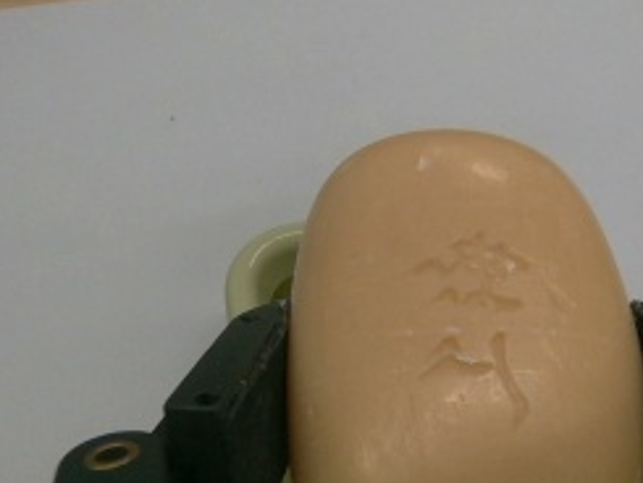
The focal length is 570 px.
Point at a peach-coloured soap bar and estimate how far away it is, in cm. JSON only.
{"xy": [473, 423], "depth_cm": 7.3}
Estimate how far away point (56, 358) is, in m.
0.174
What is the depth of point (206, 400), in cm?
7.0
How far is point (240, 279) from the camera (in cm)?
15.2
